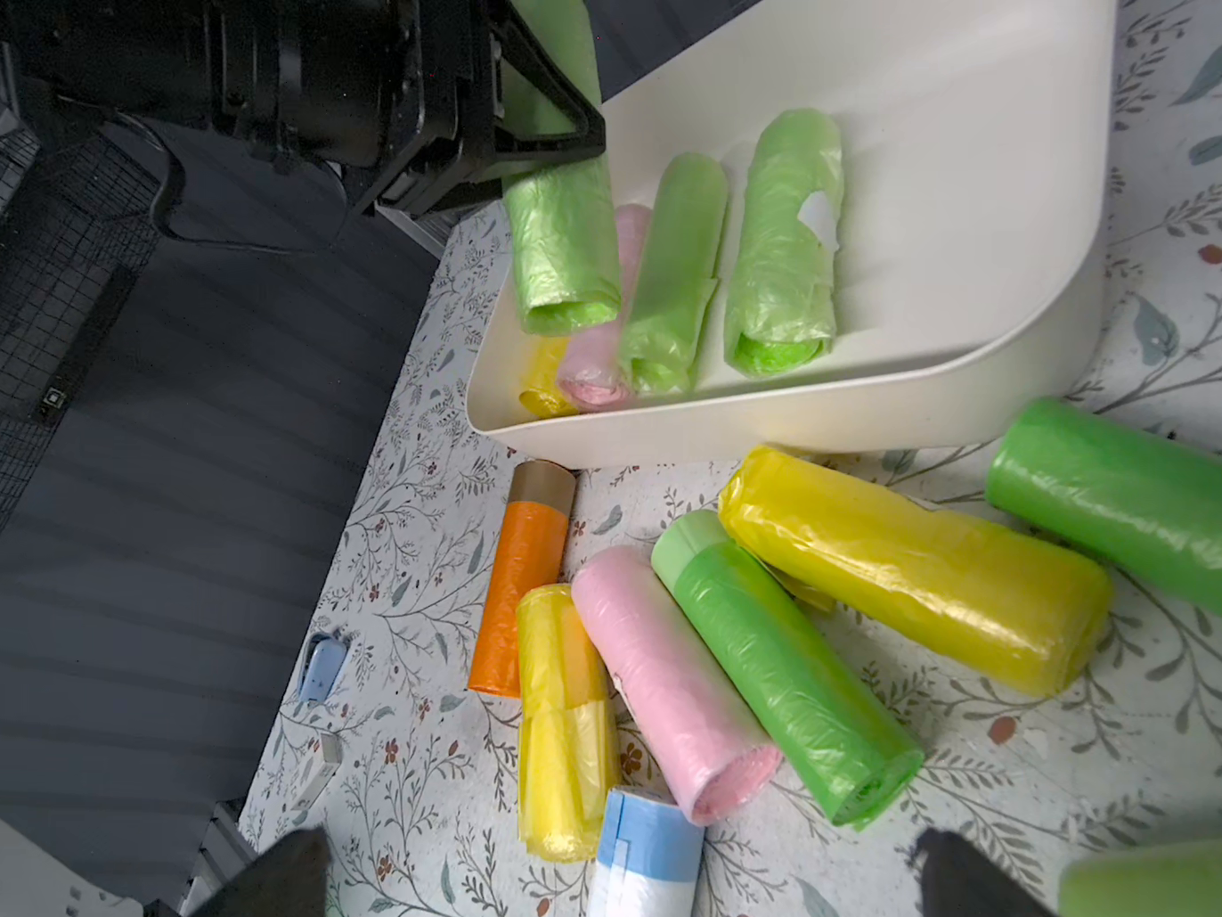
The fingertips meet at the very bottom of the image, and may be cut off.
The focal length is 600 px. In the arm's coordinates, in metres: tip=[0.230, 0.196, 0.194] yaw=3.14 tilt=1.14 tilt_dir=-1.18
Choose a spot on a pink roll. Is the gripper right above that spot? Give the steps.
Pink roll: pixel (717, 755)
Spot straight below the gripper: (956, 891)
Error right in the image ~ -0.067 m
Error up in the image ~ 0.044 m
Image right, in the arm's axes = (cos(yaw), sin(yaw)) = (cos(3.14), sin(3.14)) = (-1.000, 0.002)
Image up, in the arm's axes = (-sin(yaw), cos(yaw)) = (-0.002, -1.000)
Move = error right * image right + error up * image up = -0.067 * (-1.000, 0.002) + 0.044 * (-0.002, -1.000) = (0.067, -0.044) m
Goal = tip + move = (0.230, 0.196) + (0.067, -0.044) = (0.297, 0.152) m
Distance to move = sqrt(0.067**2 + (-0.044)**2) = 0.080 m
Lined up (within 0.02 m)? 0.080 >= 0.02, so no
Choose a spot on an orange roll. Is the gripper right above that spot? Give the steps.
Orange roll: pixel (539, 503)
Spot straight below the gripper: (956, 891)
Error right in the image ~ -0.196 m
Error up in the image ~ 0.212 m
Image right, in the arm's axes = (cos(yaw), sin(yaw)) = (cos(3.14), sin(3.14)) = (-1.000, 0.002)
Image up, in the arm's axes = (-sin(yaw), cos(yaw)) = (-0.002, -1.000)
Move = error right * image right + error up * image up = -0.196 * (-1.000, 0.002) + 0.212 * (-0.002, -1.000) = (0.196, -0.212) m
Goal = tip + move = (0.230, 0.196) + (0.196, -0.212) = (0.426, -0.016) m
Distance to move = sqrt(0.196**2 + (-0.212)**2) = 0.289 m
Lined up (within 0.02 m)? 0.289 >= 0.02, so no
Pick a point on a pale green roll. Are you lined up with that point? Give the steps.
Pale green roll: pixel (675, 276)
Spot straight below the gripper: (956, 891)
Error right in the image ~ -0.069 m
Error up in the image ~ 0.311 m
Image right, in the arm's axes = (cos(yaw), sin(yaw)) = (cos(3.14), sin(3.14)) = (-1.000, 0.002)
Image up, in the arm's axes = (-sin(yaw), cos(yaw)) = (-0.002, -1.000)
Move = error right * image right + error up * image up = -0.069 * (-1.000, 0.002) + 0.311 * (-0.002, -1.000) = (0.068, -0.311) m
Goal = tip + move = (0.230, 0.196) + (0.068, -0.311) = (0.298, -0.115) m
Distance to move = sqrt(0.068**2 + (-0.311)**2) = 0.318 m
Lined up (within 0.02 m)? 0.318 >= 0.02, so no
